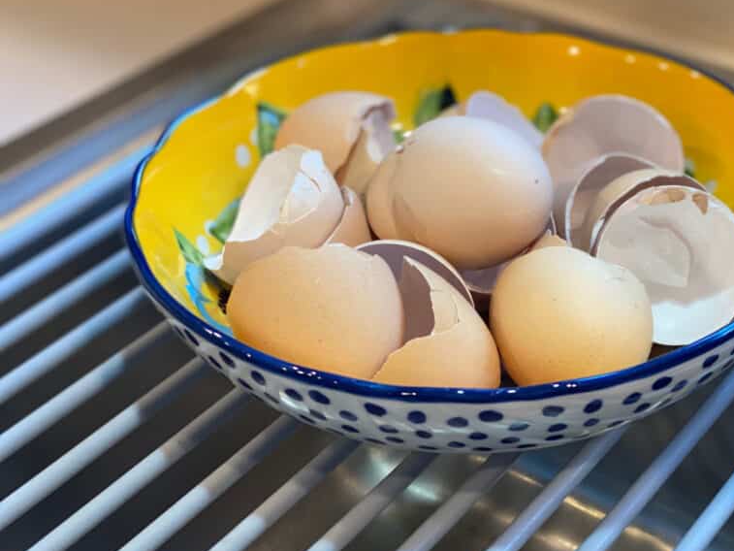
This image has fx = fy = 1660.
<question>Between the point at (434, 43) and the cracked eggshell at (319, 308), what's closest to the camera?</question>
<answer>cracked eggshell at (319, 308)</answer>
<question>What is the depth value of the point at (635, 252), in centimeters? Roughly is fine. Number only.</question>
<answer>50</answer>
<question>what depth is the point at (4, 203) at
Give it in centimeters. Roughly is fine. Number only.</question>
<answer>60</answer>
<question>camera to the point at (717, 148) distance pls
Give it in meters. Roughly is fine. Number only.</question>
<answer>0.55</answer>
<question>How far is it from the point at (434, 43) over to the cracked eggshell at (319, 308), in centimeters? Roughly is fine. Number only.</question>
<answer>18</answer>
